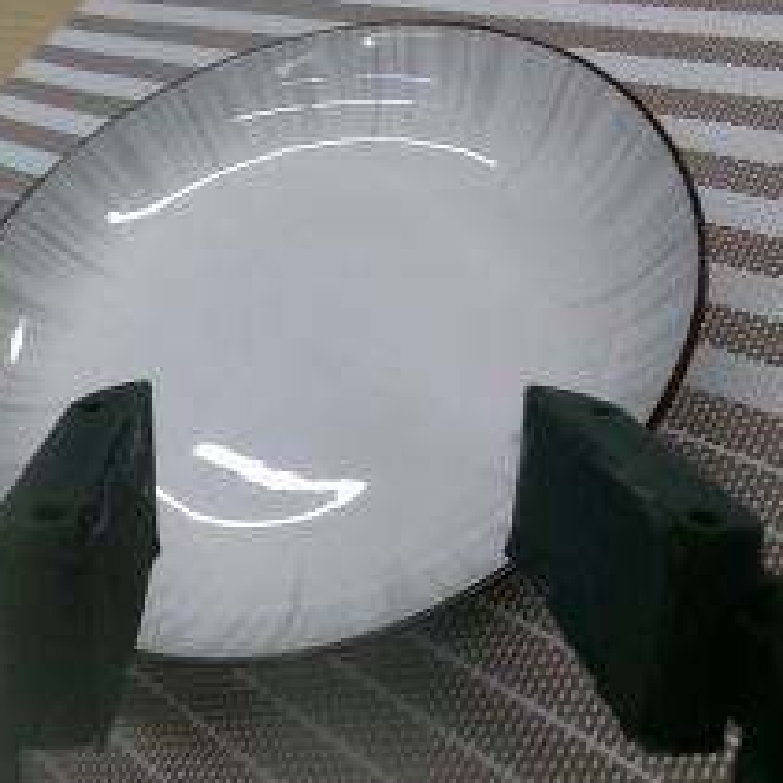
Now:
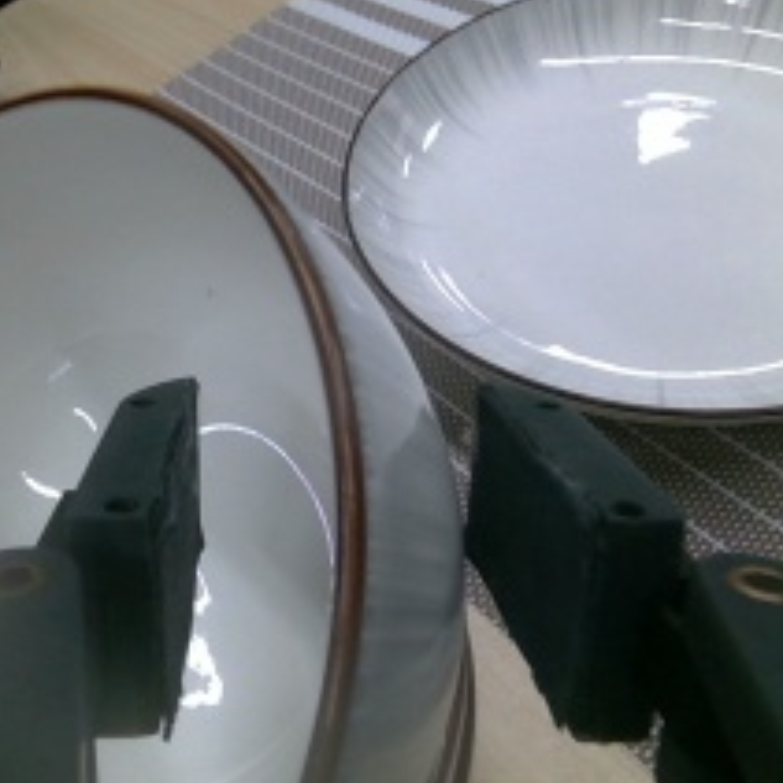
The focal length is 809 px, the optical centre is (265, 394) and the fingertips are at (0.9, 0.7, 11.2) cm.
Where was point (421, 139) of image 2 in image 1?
[4, 351]
